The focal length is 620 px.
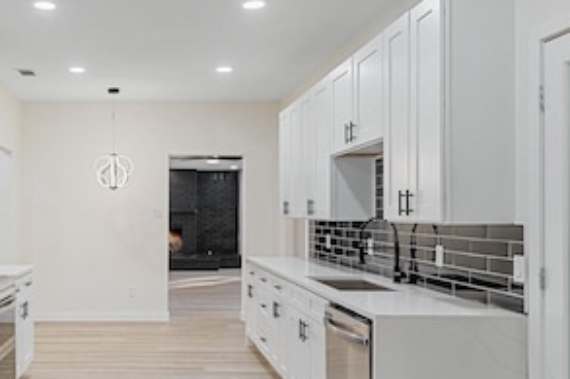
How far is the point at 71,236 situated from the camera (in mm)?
7261

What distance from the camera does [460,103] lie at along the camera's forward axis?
2.95 meters

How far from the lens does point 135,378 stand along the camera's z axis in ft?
15.7

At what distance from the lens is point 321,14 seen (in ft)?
14.9

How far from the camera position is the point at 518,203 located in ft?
9.71

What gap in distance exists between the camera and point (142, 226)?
7440 mm

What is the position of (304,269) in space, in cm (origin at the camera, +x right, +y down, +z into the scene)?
(13, 65, 509)

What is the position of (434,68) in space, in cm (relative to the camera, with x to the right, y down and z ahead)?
(64, -53, 301)

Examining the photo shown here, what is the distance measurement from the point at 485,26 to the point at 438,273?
57.6 inches

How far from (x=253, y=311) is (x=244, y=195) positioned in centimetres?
216

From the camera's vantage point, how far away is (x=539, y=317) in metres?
2.80

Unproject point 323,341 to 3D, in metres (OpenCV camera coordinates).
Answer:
(0.19, 0.84, 3.49)

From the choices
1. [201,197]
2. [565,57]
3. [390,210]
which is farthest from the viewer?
[201,197]

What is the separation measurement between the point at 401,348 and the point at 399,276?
1598 mm

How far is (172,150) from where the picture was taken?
7564 mm

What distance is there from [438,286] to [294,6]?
2.03 metres

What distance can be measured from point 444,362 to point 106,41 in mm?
3511

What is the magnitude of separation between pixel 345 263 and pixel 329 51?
1.83m

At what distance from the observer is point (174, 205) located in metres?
14.2

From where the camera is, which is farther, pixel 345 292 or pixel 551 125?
pixel 345 292

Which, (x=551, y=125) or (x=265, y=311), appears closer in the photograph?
(x=551, y=125)

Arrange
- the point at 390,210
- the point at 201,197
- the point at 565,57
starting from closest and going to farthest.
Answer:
the point at 565,57, the point at 390,210, the point at 201,197

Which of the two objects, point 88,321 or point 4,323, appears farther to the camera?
point 88,321
